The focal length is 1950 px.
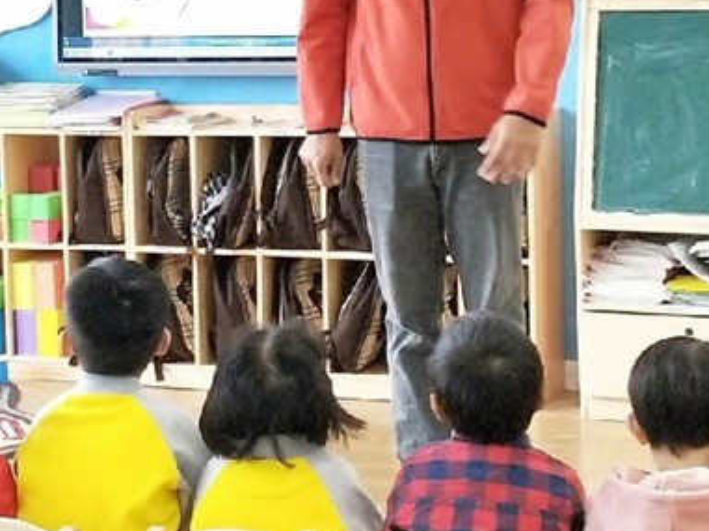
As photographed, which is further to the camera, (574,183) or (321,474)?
(574,183)

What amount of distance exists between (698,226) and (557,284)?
0.49 m

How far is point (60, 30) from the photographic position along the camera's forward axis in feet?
17.5

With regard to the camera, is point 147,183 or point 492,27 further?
point 147,183

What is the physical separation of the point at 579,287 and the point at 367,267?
0.58 meters

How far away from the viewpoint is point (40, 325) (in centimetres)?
526

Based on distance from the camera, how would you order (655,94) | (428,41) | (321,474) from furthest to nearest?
(655,94) > (428,41) > (321,474)

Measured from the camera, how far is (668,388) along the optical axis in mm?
2373

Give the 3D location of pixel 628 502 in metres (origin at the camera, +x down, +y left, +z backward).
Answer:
(0.27, -0.31, -2.26)

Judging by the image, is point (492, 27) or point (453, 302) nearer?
point (492, 27)

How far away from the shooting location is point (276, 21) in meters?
5.13

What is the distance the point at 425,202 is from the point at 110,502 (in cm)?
103

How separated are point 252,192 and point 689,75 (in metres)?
1.14

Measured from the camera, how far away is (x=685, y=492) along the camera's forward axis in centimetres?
224

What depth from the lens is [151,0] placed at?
5.25 m

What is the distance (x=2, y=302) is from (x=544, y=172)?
153 cm

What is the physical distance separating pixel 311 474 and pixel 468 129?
3.21 ft

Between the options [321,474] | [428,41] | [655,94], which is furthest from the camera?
[655,94]

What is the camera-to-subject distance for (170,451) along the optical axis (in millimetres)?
2538

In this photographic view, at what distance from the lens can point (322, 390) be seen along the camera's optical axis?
2453 millimetres

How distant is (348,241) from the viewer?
194 inches

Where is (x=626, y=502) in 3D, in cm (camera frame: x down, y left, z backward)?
(27, -31, -226)

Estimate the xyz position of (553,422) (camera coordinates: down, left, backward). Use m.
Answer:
(0.37, -0.48, -4.75)
